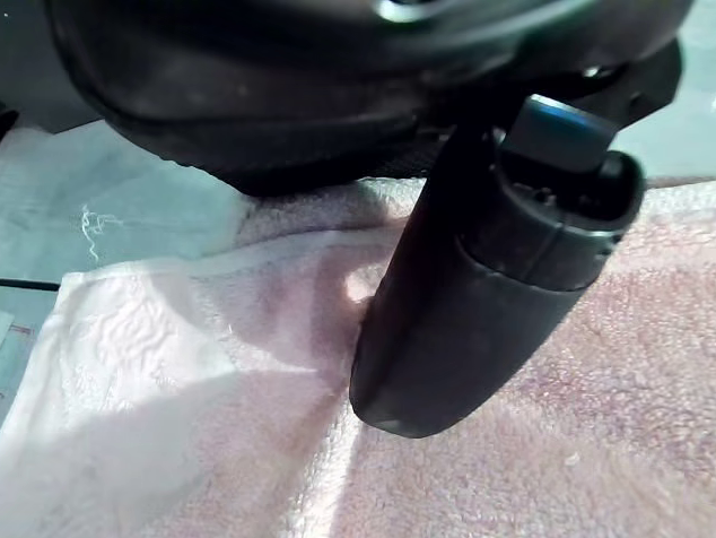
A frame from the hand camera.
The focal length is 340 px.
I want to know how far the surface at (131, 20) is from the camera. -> Approx. 1.6 in.
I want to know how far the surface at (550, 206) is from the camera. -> Approx. 1.8 in.
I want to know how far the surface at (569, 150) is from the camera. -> Approx. 1.8 in.
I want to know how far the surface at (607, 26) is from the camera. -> Approx. 1.5 in.
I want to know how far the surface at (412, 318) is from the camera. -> Approx. 2.4 in.
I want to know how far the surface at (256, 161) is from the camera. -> Approx. 2.6 in.
